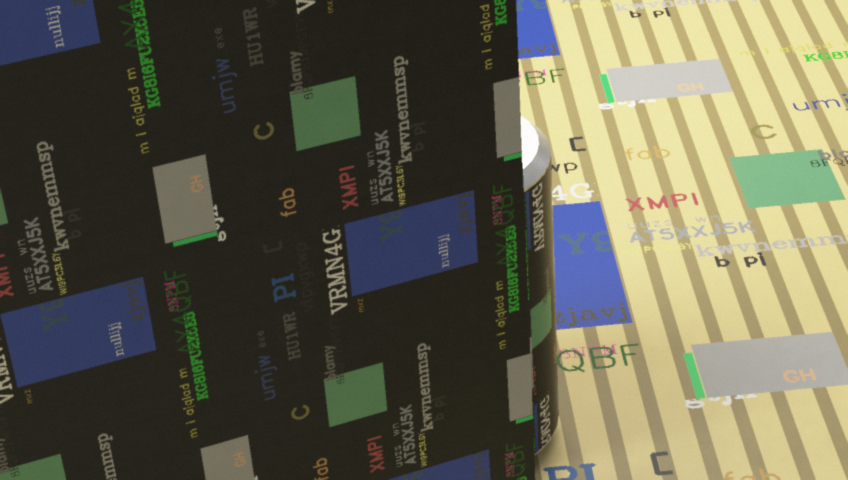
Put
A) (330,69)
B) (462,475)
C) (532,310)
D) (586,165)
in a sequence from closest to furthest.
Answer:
(330,69), (462,475), (532,310), (586,165)

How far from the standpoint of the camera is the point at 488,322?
0.556 metres

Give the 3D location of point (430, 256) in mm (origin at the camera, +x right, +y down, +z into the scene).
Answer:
(2, 5, 536)

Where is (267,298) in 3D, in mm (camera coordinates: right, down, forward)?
(-43, 16, 523)

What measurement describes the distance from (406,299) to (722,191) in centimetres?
31.0

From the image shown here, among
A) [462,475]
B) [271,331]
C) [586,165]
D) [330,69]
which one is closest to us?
[330,69]

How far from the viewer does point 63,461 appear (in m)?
0.526

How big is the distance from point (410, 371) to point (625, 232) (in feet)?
0.854

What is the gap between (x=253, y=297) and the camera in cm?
52.1

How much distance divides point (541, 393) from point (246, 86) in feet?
0.722

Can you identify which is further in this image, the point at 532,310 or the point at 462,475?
the point at 532,310

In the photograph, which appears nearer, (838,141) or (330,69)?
(330,69)

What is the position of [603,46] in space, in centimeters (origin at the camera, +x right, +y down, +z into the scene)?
(8.9, -9.6, 93.1)

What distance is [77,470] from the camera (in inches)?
20.85

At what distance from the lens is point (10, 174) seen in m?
0.474

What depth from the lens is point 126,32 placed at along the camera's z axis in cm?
46.5

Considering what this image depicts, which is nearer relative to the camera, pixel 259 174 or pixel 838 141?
pixel 259 174

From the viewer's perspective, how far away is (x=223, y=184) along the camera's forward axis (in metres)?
0.498

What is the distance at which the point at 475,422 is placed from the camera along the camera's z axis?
22.64 inches

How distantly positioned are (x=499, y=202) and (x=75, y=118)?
127 millimetres

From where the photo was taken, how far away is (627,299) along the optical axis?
75.7cm

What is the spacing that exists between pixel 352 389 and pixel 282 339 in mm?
31
